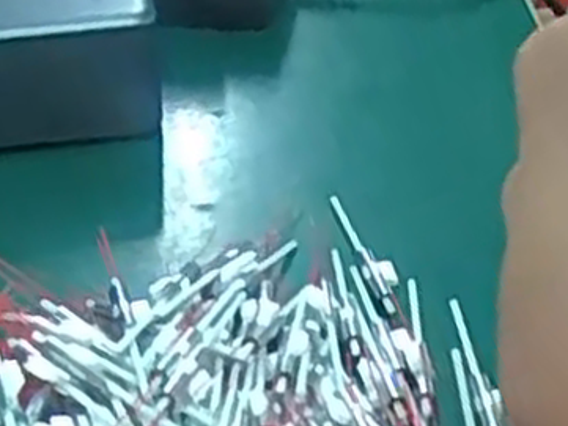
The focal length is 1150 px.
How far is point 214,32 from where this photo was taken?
1.610ft

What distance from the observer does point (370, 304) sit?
0.351 metres

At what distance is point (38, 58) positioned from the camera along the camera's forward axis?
402 mm

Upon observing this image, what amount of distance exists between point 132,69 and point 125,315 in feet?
0.427

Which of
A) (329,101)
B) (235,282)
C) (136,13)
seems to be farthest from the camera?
(329,101)

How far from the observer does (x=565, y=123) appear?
137mm

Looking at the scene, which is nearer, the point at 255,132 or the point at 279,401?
the point at 279,401

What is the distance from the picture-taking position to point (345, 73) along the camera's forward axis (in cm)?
47.7

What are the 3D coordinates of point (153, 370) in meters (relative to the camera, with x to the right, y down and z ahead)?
(-0.033, 0.040, 0.293)

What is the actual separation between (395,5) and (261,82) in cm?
8.7

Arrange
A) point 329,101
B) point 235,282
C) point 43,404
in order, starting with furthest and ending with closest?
point 329,101, point 235,282, point 43,404

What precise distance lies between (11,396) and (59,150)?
169mm

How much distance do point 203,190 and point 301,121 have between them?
59mm

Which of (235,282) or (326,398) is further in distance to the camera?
(235,282)

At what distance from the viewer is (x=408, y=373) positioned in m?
0.322

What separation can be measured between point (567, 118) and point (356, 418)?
0.561 ft

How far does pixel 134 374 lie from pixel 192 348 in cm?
1.8

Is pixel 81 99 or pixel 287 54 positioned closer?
pixel 81 99

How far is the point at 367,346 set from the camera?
323mm

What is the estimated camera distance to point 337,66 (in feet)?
1.579

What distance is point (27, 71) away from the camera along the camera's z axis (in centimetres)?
40.3

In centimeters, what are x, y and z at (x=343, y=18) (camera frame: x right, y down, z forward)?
(2.7, -8.8, 52.4)

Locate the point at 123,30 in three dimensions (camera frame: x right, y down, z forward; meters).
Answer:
(-0.057, -0.065, 0.405)
